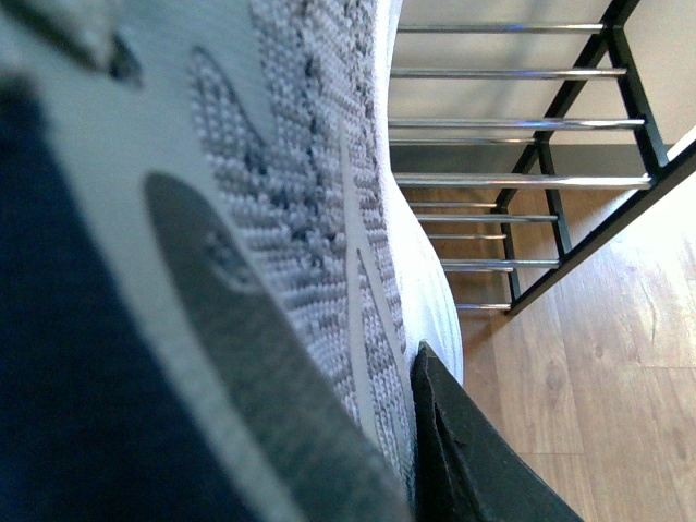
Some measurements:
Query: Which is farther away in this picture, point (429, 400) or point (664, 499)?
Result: point (664, 499)
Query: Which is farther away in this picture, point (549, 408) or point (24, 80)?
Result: point (549, 408)
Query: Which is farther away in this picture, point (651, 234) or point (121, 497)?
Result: point (651, 234)
